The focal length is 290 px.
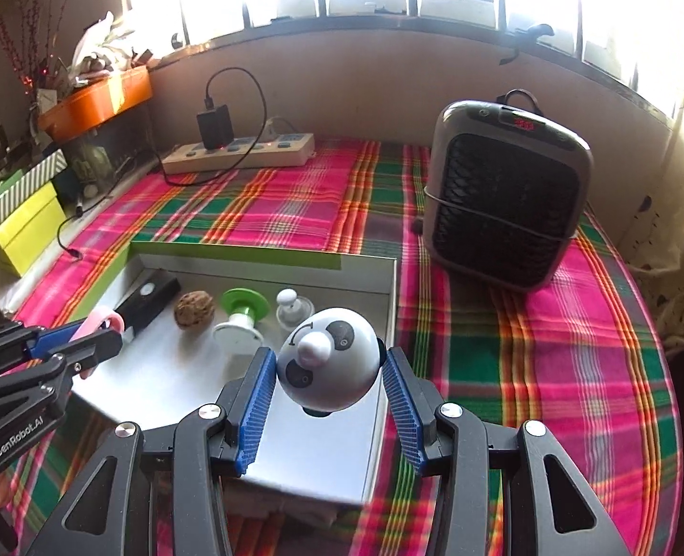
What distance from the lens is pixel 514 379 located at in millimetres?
159

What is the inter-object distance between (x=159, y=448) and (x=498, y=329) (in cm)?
20.4

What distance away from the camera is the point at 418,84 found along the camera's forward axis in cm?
36.5

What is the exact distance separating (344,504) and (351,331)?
92 millimetres

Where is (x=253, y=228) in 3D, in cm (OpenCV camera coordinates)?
(-8.6, -4.8, 27.5)

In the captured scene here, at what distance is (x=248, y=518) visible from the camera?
0.109 metres

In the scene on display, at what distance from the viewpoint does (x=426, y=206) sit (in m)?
0.212

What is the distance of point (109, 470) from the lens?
4.4 cm

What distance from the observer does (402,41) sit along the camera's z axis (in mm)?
321

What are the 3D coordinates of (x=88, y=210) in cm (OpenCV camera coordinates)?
(-44.9, -12.2, 36.8)

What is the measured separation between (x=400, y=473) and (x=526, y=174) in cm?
18.5

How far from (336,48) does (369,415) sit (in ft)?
1.544

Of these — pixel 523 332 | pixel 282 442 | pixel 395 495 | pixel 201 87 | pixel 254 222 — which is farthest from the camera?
pixel 201 87

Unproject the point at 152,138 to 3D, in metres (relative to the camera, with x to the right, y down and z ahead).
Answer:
(-0.398, -0.298, 0.476)

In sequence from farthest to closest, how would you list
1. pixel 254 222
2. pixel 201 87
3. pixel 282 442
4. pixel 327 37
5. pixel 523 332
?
pixel 201 87, pixel 327 37, pixel 254 222, pixel 523 332, pixel 282 442

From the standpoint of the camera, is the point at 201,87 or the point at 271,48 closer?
the point at 271,48

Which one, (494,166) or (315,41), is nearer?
(494,166)

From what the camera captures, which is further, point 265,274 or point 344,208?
point 344,208

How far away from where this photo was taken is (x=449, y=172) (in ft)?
0.577

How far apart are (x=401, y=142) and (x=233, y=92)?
0.307m

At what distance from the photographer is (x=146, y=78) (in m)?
0.374

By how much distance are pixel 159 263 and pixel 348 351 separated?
21.4cm

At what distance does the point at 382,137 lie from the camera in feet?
1.444
